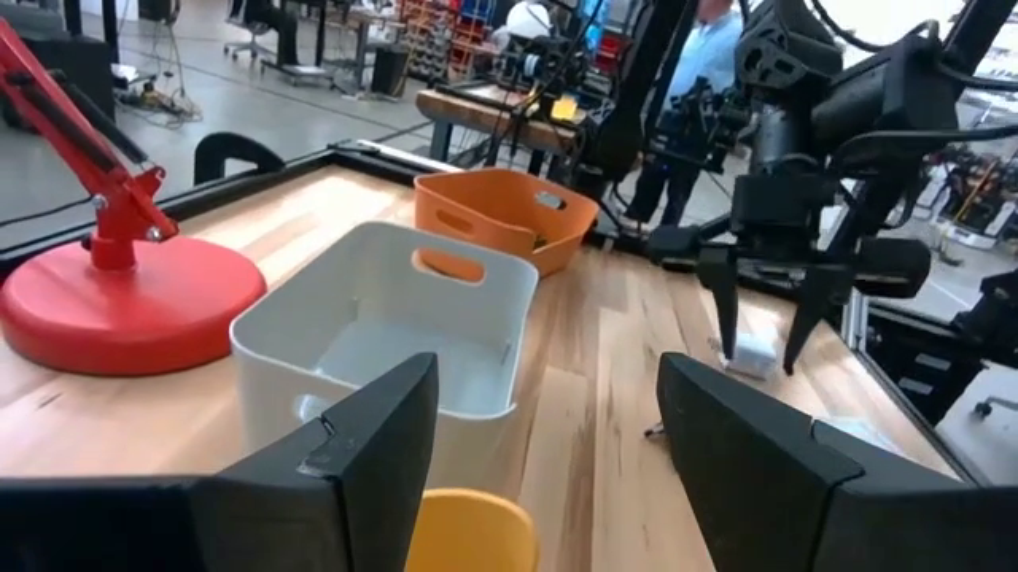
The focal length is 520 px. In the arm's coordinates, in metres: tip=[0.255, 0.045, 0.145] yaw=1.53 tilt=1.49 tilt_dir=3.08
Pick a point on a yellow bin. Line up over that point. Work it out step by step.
Yellow bin: pixel (474, 537)
Going straight down, the gripper lands: below the picture
Gap right in the picture ≈ -0.001 m
Gap up in the picture ≈ 0.041 m
Picture right, in the arm's axes = (cos(yaw), sin(yaw)) = (cos(1.53), sin(1.53)) = (0.041, 0.999)
Picture up, in the arm's axes = (-sin(yaw), cos(yaw)) = (-0.999, 0.041)
Move = gap right × picture right + gap up × picture up = -0.001 × (0.041, 0.999) + 0.041 × (-0.999, 0.041) = (-0.041, 0.001) m
New position = tip + move = (0.255, 0.045) + (-0.041, 0.001) = (0.214, 0.046) m
Distance to move = √((-0.041)² + 0.001²) = 0.041 m
Lined up already (within 0.02 m)? 0.041 ≥ 0.02, so no
